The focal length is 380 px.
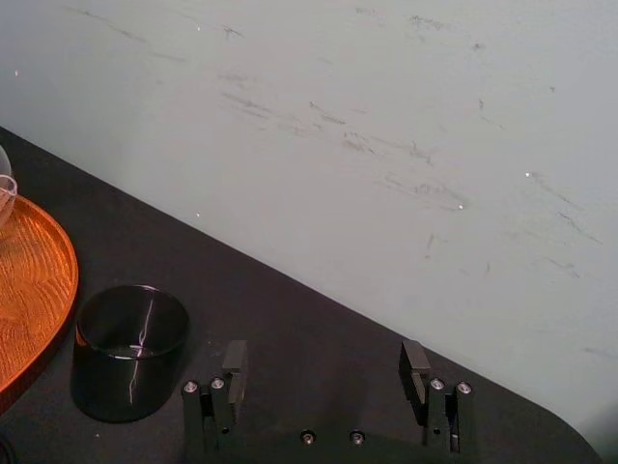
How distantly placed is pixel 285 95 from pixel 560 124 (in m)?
0.249

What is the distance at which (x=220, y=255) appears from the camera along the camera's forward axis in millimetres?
441

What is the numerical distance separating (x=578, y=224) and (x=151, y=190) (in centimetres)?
46.3

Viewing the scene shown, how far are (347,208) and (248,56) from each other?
0.597 ft

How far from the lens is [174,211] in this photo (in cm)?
47.2

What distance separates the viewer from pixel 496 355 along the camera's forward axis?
1.331 feet

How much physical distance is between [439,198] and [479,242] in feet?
0.191

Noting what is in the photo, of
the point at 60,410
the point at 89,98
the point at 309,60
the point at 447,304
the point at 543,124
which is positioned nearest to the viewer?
the point at 60,410

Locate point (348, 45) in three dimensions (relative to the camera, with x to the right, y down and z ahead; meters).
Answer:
(0.034, -0.176, 0.346)

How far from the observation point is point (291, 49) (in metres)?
0.363

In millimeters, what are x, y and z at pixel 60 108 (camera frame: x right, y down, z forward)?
(-315, -163, 474)

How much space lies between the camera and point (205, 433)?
137mm

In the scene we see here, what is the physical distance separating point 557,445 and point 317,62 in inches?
17.00

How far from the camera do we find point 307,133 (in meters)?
0.387

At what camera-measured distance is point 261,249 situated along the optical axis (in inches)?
17.78

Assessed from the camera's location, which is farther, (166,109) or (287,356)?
(166,109)

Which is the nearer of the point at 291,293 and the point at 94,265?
the point at 94,265

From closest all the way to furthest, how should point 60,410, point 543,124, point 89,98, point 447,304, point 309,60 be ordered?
point 60,410 < point 543,124 < point 309,60 < point 447,304 < point 89,98

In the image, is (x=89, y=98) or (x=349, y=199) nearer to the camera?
(x=349, y=199)

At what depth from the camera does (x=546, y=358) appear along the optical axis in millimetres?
391

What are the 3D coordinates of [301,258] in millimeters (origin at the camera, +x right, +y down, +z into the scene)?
(-11, 24, 439)

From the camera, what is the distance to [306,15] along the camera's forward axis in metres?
0.349

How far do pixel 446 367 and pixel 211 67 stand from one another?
1.313ft
